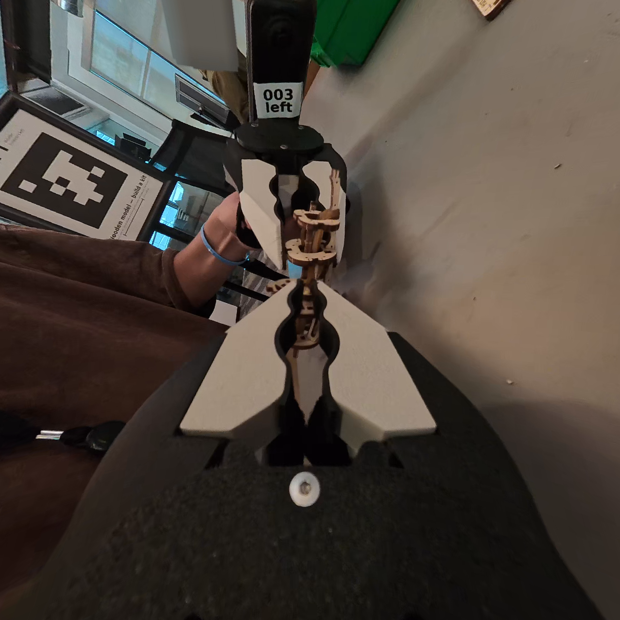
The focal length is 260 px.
1. Who's closer to the camera, the point at (547, 5) or the point at (347, 153)?
The point at (547, 5).
2. Guess how far the point at (561, 347) is from the lens.
9 cm.
3. How far does the camera sit from the point at (41, 68)?
336 cm.
4. The point at (269, 64) or the point at (226, 277): which one is farther away from the camera?
The point at (226, 277).
